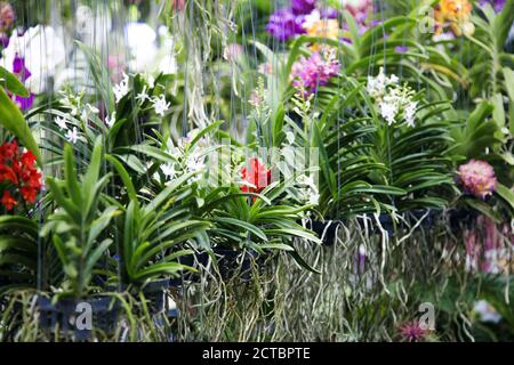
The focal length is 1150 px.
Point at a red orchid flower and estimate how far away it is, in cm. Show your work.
Location: (255, 176)
Edge pixels: (254, 199), (258, 159)
Apparent span = √((258 - 254)² + (199 - 159)²) = 40 px
Real span ≈ 5.5 cm
Depth = focal length · real span / apparent span = 1150 · 5.5 / 40 = 158.1 cm
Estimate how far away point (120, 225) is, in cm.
139.6
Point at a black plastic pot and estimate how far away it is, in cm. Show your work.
Location: (73, 310)
Edge pixels: (40, 315), (118, 315)
Apparent span = 118 - 40 = 78 px
Real span ≈ 9.0 cm
Depth = focal length · real span / apparent span = 1150 · 9.0 / 78 = 132.7 cm
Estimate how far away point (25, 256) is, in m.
1.398
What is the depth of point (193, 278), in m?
1.535
